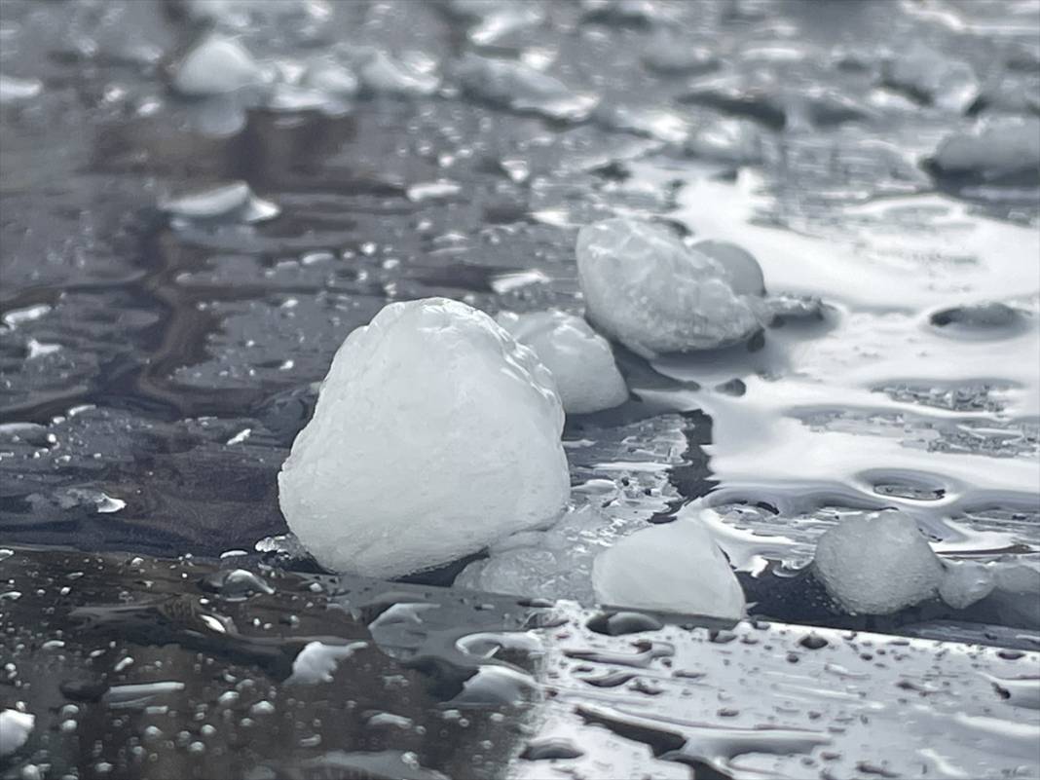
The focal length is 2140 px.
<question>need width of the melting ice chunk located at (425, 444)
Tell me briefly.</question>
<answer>2.1 cm</answer>
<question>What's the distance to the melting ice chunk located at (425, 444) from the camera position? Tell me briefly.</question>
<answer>15.0 cm or so.</answer>
